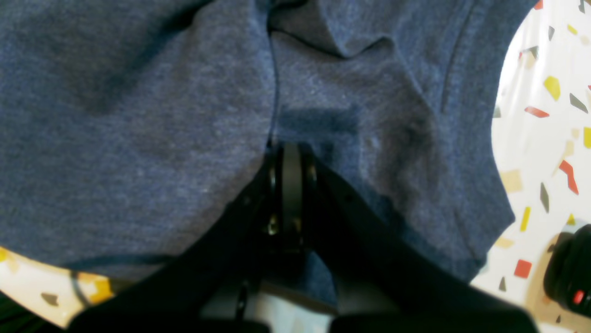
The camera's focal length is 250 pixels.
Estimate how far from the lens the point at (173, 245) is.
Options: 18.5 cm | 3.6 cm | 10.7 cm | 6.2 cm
10.7 cm

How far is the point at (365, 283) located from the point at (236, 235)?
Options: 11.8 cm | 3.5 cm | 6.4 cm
3.5 cm

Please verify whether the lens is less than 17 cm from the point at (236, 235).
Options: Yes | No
Yes

